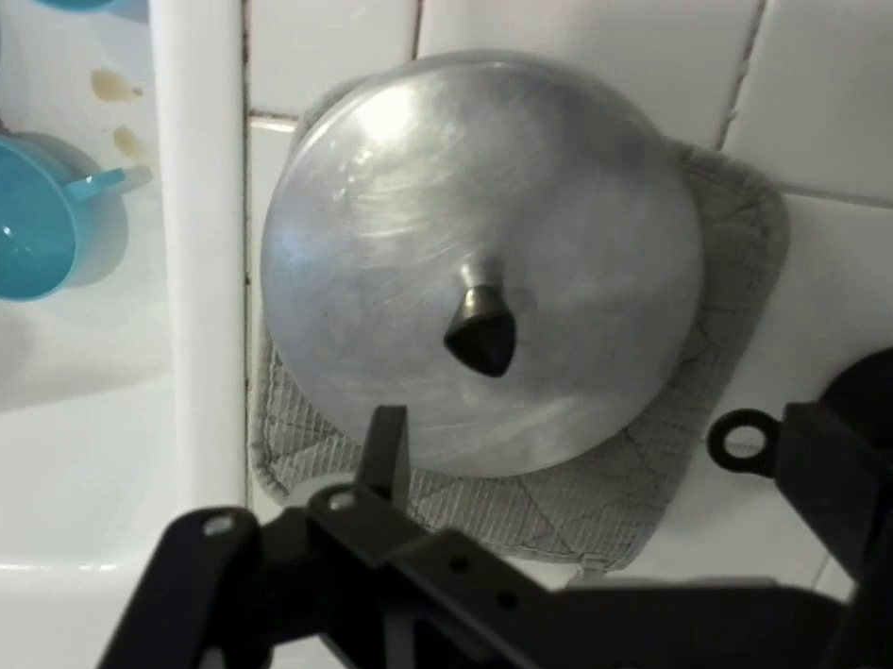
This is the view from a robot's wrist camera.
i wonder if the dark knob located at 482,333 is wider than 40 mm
No.
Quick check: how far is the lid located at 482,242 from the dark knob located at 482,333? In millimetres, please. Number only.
34
